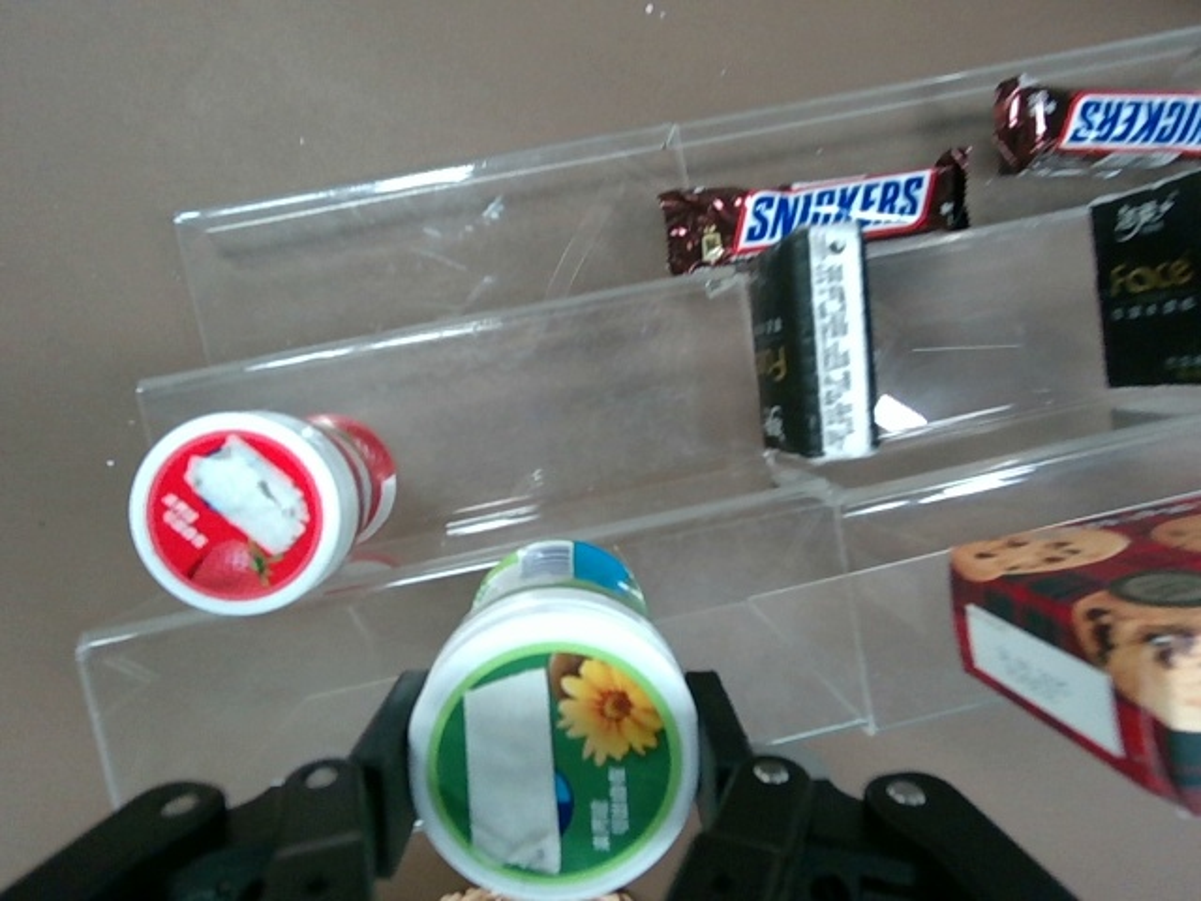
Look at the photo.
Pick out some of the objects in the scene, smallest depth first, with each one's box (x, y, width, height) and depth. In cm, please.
1. red cookie box: [951, 494, 250, 321]; 16.3 cm
2. white red-lidded jar: [129, 411, 267, 205]; 18.9 cm
3. small black box: [749, 221, 129, 237]; 22.8 cm
4. small black box: [1090, 171, 111, 216]; 26.0 cm
5. clear acrylic display rack: [79, 28, 1122, 774]; 28.8 cm
6. snickers chocolate bar: [659, 148, 309, 126]; 32.8 cm
7. snickers chocolate bar: [993, 77, 208, 98]; 32.9 cm

